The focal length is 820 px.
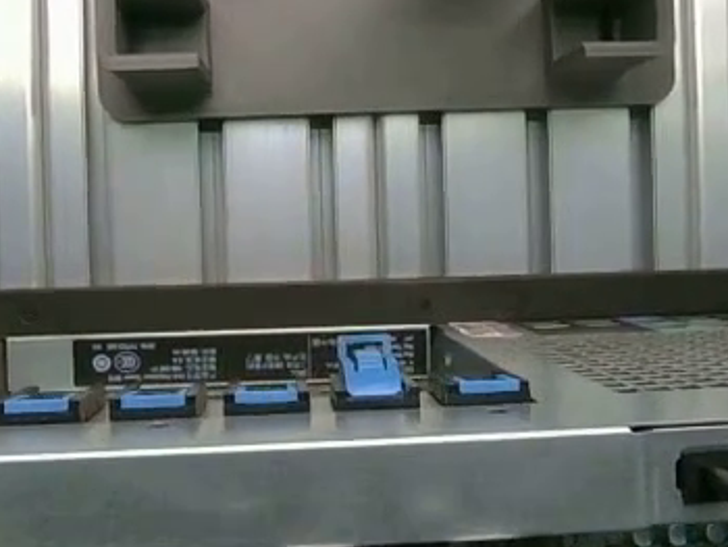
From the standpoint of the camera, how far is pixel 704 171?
1.008ft

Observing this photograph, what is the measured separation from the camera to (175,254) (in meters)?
0.291

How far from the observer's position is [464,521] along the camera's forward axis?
0.131 meters

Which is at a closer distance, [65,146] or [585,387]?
[585,387]

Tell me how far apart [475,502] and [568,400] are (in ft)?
0.115

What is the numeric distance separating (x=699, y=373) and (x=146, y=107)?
0.653ft

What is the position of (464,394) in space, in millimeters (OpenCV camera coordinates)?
(18, 22, 151)

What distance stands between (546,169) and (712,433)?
0.180 metres

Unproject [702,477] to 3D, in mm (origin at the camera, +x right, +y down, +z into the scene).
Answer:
(54, 33, 133)

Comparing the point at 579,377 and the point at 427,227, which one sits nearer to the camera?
the point at 579,377

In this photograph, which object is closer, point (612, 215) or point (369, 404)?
point (369, 404)

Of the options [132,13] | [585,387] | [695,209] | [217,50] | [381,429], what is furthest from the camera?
[695,209]

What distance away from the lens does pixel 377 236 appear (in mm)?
297

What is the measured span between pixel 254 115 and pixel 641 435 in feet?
0.637

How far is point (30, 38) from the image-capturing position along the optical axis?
0.931 feet

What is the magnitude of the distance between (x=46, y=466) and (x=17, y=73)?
0.203m

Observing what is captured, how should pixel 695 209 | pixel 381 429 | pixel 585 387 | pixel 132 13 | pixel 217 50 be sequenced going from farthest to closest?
pixel 695 209 > pixel 217 50 > pixel 132 13 > pixel 585 387 > pixel 381 429

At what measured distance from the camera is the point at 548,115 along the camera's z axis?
0.301 metres

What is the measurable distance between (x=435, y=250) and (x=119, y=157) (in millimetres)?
118

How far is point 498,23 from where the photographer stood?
11.53 inches

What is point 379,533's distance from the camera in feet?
0.424

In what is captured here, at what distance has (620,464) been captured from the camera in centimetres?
13.3

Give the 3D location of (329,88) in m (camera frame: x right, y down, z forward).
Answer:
(-0.012, -0.066, 0.289)
